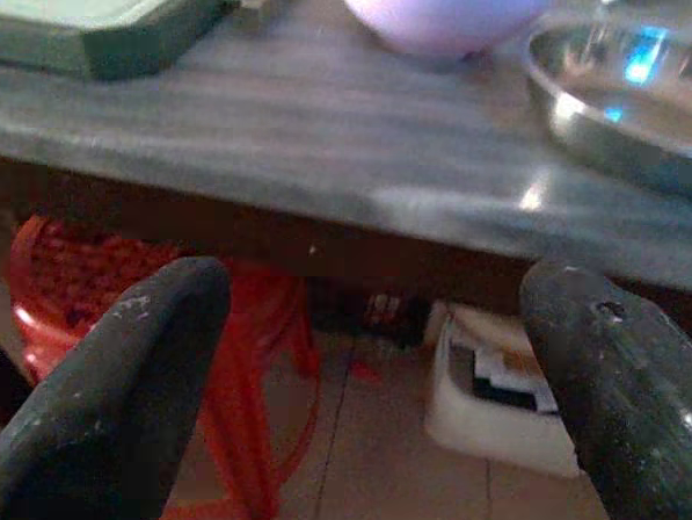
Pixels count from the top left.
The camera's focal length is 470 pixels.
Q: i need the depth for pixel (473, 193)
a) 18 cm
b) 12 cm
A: a
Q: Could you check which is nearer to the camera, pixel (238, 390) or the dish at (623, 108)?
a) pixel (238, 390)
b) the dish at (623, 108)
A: b
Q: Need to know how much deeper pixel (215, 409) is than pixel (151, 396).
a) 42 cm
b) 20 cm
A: a
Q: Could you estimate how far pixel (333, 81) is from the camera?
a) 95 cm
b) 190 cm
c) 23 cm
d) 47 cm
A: c
